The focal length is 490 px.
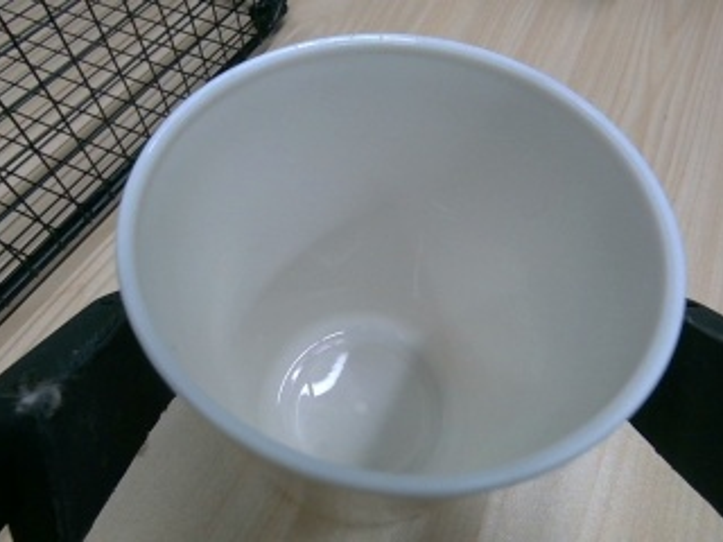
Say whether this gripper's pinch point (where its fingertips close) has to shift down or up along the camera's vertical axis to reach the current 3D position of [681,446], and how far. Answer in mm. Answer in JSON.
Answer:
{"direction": "down", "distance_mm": 20}

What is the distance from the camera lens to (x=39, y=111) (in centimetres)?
20.8

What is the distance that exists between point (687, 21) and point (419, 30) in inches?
5.79

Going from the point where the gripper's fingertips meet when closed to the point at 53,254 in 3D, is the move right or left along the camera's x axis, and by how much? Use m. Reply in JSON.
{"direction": "left", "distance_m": 0.114}

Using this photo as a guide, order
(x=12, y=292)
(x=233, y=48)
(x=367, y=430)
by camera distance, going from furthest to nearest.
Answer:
(x=233, y=48) > (x=12, y=292) > (x=367, y=430)

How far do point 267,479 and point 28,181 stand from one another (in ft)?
0.489

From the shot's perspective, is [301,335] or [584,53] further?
[584,53]

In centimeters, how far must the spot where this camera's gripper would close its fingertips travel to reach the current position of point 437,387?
3.8

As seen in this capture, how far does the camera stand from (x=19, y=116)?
8.09 inches

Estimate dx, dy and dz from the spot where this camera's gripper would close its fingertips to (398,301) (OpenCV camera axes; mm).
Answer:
(5, 1, 28)

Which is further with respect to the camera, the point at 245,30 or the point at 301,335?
the point at 245,30

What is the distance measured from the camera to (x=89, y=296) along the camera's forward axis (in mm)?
167

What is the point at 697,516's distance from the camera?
0.466ft

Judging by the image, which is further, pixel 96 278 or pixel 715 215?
pixel 715 215

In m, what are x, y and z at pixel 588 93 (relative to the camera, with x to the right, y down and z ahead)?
(0.107, -0.084, 0.235)

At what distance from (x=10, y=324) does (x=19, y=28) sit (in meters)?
0.168

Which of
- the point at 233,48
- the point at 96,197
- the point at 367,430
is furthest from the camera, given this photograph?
the point at 233,48

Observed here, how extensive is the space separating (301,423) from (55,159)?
0.502 feet

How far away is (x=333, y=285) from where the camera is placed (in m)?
0.136

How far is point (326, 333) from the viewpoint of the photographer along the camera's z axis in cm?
14.6

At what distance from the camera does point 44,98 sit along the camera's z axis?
0.698ft

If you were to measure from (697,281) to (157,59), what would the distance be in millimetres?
250

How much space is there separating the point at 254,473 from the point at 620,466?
0.108 m

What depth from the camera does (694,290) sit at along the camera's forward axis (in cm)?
18.1

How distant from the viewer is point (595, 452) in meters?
0.149

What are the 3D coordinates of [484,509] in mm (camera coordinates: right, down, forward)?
(35, 68, 140)

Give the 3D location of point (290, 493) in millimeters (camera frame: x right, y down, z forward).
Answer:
(-20, 63, 138)
